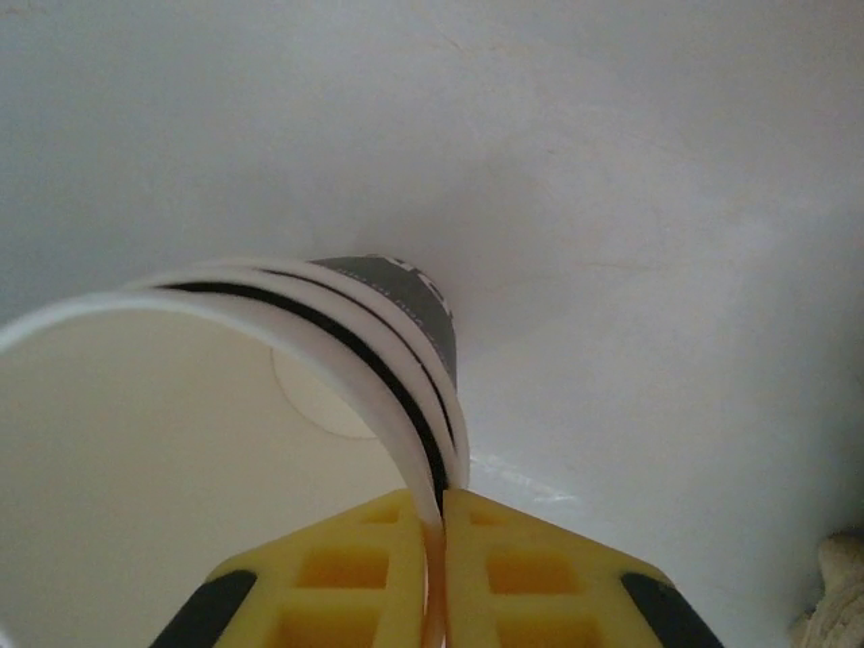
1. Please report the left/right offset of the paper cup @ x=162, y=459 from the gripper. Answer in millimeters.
left: 69 millimeters
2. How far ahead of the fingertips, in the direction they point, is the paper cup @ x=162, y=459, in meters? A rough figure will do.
0.03 meters
